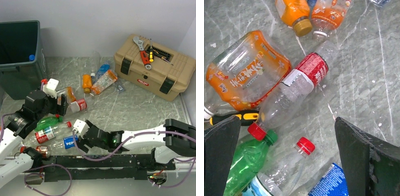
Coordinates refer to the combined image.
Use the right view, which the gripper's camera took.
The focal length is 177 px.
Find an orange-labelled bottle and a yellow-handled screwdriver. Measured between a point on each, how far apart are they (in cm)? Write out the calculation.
Orange-labelled bottle: pixel (244, 73), depth ≈ 32.9 cm
Yellow-handled screwdriver: pixel (249, 116), depth ≈ 32.9 cm
Offset across the image ≈ 8.1 cm
Depth offset = 32.9 - 32.9 = 0.0 cm
Distance = √(offset across the image² + depth offset²) = √(8.1² + 0.0²) = 8.1 cm
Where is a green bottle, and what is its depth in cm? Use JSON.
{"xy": [248, 163], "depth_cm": 29.9}
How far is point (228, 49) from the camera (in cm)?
33.4
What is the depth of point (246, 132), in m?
0.347
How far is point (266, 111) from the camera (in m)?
0.303
